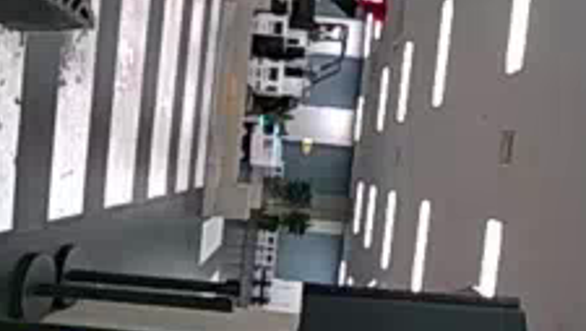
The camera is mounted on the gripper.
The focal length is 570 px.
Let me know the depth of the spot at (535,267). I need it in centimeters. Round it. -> 344 centimeters
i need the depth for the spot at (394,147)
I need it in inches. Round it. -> 336 inches
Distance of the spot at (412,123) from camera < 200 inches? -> no
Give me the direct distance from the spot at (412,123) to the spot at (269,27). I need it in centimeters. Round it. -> 260 centimeters
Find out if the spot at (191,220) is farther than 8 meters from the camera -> no
